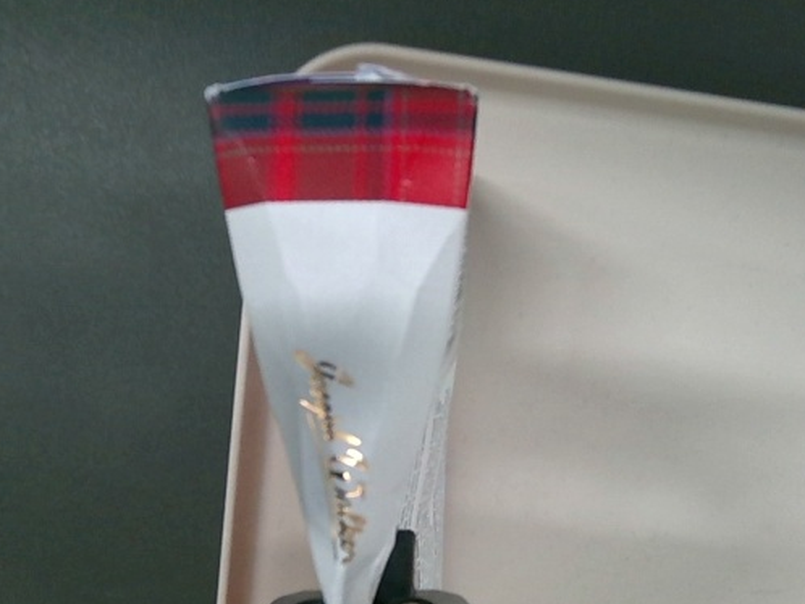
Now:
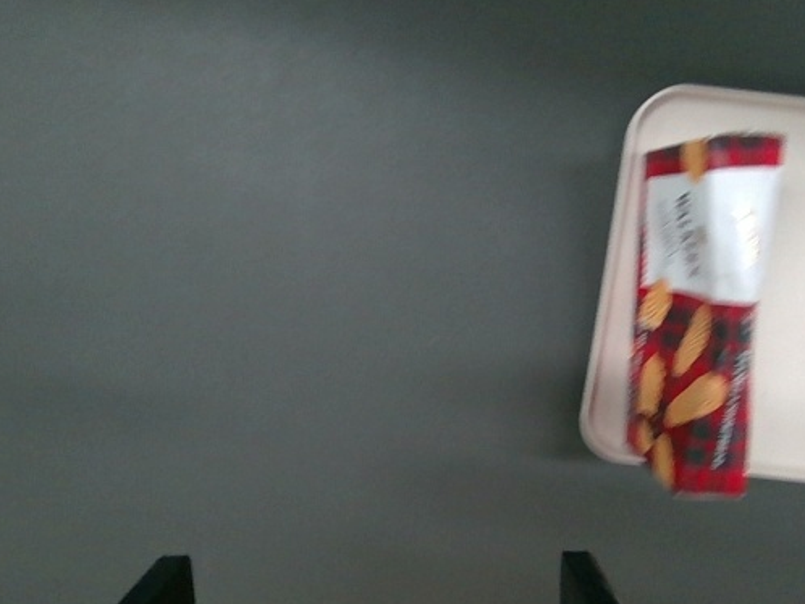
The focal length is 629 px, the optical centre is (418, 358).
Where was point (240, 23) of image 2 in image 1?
out of view
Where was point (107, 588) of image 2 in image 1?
out of view
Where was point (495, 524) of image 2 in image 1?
out of view
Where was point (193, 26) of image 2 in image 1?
out of view
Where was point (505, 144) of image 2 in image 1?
[18, 155]
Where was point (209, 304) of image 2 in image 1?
out of view
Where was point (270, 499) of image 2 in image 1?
out of view
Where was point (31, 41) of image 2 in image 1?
out of view
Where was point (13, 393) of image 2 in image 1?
out of view
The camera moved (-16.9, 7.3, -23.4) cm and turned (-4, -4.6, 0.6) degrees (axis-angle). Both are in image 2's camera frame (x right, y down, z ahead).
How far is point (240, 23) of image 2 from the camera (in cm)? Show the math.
Same point in image 1: out of view, so can't triangulate
Estimated depth ≈ 42.2 cm
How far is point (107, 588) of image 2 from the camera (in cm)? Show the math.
Same point in image 1: out of view, so can't triangulate
Estimated depth ≈ 51.7 cm
